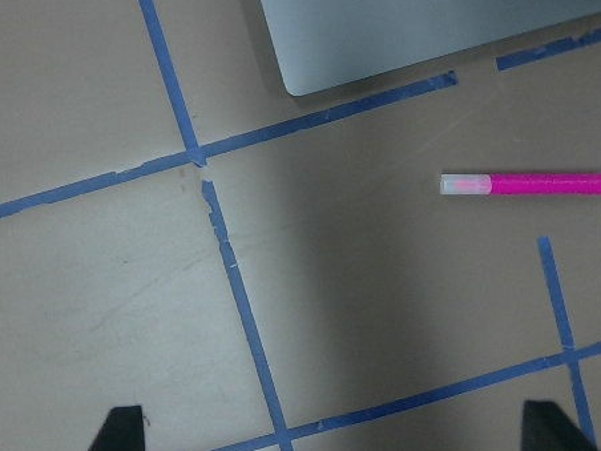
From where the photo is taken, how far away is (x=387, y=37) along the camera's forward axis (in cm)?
44.9

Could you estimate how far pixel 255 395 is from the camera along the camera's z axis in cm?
50.9

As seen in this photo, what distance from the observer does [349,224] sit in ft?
1.581

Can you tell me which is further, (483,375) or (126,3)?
(483,375)

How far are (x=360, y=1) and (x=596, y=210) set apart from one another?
24.4cm

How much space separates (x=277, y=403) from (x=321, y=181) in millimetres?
185

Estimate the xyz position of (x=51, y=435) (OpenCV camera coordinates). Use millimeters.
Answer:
(-205, 173, 511)

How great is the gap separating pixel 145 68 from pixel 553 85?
30.9cm

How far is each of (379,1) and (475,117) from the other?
11.3cm

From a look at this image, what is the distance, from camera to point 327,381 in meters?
0.506

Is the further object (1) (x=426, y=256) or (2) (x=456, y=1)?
(1) (x=426, y=256)

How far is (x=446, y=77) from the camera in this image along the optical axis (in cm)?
46.1

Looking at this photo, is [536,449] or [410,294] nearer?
[536,449]

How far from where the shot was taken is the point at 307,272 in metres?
0.488

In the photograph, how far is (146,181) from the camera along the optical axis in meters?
0.473

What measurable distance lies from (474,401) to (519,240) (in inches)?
5.41

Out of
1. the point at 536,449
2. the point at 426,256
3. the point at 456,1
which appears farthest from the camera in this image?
the point at 426,256

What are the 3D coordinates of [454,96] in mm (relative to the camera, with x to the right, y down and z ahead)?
(116, -98, 464)

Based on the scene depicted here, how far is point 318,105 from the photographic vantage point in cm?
46.6

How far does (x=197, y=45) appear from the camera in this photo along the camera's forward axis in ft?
1.494

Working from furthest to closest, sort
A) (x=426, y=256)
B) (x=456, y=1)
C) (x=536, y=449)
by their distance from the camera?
1. (x=426, y=256)
2. (x=456, y=1)
3. (x=536, y=449)

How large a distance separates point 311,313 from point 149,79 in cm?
22.2

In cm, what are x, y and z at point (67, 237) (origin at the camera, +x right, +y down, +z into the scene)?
(-18.3, 0.9, 48.0)
